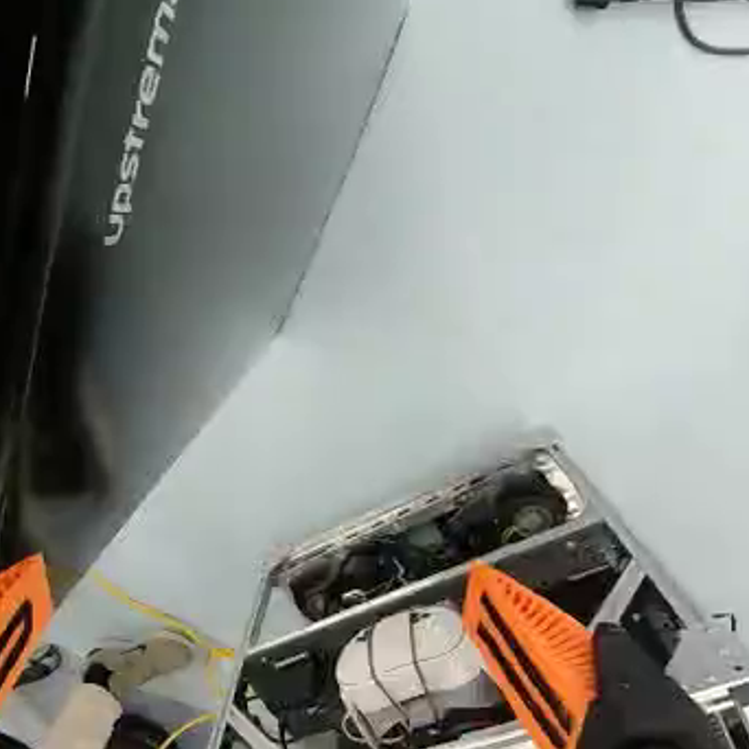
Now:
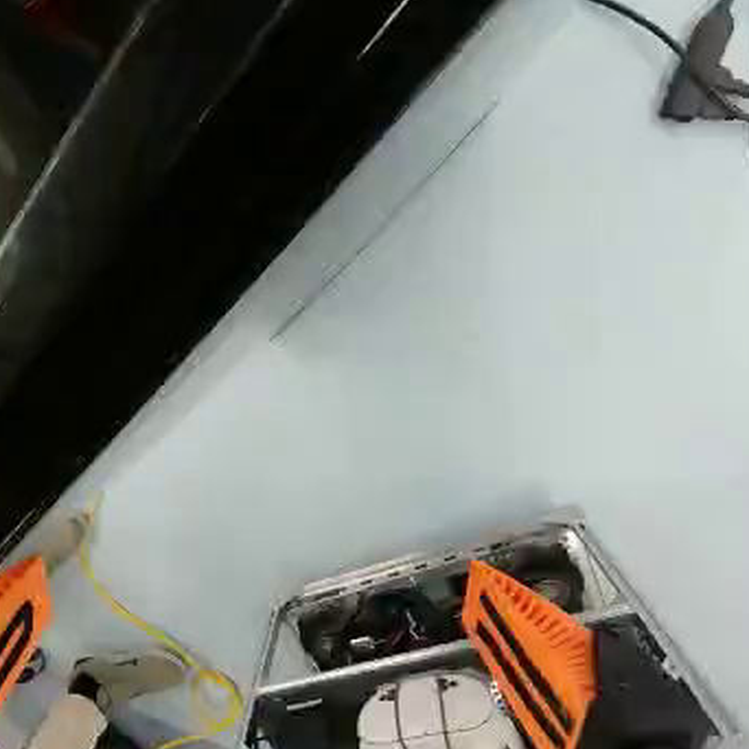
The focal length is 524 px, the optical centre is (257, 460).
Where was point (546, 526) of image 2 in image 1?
[522, 453]
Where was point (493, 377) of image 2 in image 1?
[448, 308]
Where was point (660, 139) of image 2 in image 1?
[582, 29]
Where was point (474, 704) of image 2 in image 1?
[444, 630]
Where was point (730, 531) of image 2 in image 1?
[719, 433]
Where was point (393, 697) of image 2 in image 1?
[367, 637]
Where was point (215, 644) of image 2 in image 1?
[217, 621]
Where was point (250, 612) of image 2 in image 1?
[247, 582]
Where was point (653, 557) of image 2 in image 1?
[642, 472]
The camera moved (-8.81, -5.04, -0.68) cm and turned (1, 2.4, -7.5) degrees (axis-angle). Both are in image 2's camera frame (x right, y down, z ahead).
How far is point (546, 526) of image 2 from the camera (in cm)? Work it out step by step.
In image 1: (522, 453)
Lens distortion: small
Without the rotation = (522, 453) rotated by (-1, -2.4, 7.5) degrees = (493, 495)
Disparity in x = 493 - 546 = -53 px
Pixels from centre = 493 - 257 = 236 px
Depth = (focal length · move right - pixels from centre · move ahead) / disparity = (524 · (-8.81) - 236 · (-0.68)) / (-53) = (-4616.44 - (-160.48)) / (-53) = -4455.96 / (-53) = 84.1 cm
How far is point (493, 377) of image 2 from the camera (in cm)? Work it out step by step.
In image 1: (448, 308)
Lens distortion: small
Without the rotation = (448, 308) rotated by (-1, -2.4, 7.5) degrees = (440, 344)
Disparity in x = 440 - 493 = -53 px
Pixels from centre = 440 - 257 = 183 px
Depth = (focal length · move right - pixels from centre · move ahead) / disparity = (524 · (-8.81) - 183 · (-0.68)) / (-53) = (-4616.44 - (-124.44)) / (-53) = -4492 / (-53) = 84.8 cm
